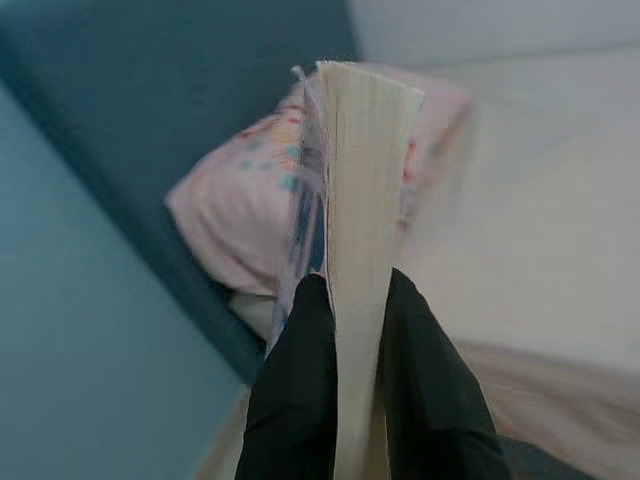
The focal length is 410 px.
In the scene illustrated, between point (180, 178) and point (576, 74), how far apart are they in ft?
2.825

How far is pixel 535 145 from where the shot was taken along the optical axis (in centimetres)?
78.5

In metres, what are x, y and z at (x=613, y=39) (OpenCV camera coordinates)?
(0.662, -0.454, 0.943)

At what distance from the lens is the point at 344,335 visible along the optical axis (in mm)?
77

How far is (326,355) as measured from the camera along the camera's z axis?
67mm

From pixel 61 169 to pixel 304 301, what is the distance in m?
0.653

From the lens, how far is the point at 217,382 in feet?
3.010

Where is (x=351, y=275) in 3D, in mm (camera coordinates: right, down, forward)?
(5, 7, 78)

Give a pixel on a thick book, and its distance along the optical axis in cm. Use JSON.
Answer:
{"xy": [361, 190], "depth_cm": 8.2}

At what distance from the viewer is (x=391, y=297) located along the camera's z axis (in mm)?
81

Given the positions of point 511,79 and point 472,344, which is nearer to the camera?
point 472,344

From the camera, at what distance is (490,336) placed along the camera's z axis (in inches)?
20.58

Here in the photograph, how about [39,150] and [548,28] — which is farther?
[548,28]

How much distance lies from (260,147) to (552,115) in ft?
1.946

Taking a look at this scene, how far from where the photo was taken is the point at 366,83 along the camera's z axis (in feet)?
0.266

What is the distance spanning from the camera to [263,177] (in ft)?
2.113

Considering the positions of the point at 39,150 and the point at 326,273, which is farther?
the point at 39,150

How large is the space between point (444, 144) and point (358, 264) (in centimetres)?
83.7
